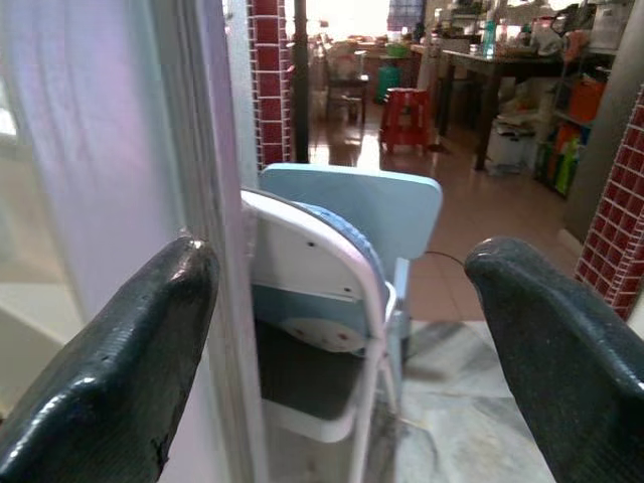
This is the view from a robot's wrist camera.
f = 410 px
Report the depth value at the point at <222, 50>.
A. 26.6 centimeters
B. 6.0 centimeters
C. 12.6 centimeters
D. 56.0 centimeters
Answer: A.
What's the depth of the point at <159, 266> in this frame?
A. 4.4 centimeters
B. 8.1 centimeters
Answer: B.
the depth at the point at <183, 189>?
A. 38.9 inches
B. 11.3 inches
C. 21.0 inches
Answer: B.
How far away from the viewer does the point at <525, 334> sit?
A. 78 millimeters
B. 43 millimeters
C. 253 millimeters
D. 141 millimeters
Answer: A.
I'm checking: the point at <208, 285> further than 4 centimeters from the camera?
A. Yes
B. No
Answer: A.
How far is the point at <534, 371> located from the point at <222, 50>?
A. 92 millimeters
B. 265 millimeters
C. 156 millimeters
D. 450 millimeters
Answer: B.
